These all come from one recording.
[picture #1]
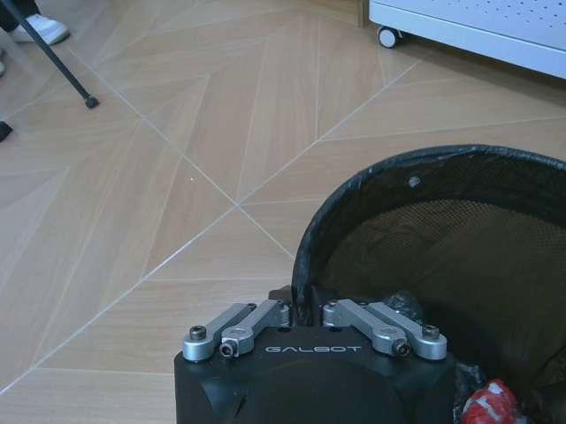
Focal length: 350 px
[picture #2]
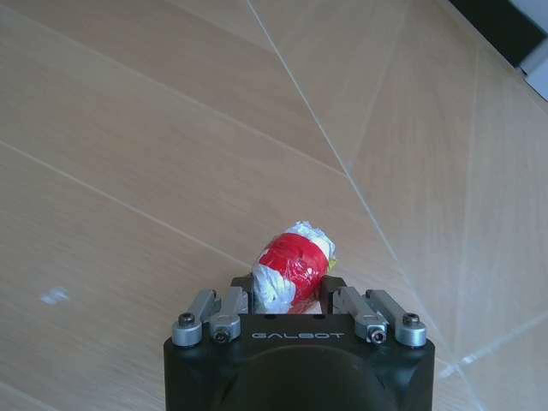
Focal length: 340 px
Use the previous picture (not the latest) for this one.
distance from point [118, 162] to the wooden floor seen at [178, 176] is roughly 7 inches
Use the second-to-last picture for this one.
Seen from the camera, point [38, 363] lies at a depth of 22 inches.
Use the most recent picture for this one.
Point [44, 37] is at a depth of 14 inches.
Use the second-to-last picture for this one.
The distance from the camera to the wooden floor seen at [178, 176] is 29 inches.
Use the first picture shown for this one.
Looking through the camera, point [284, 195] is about 25 inches away.
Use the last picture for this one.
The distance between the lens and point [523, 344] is 12 inches.
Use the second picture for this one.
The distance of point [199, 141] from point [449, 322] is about 11 inches.
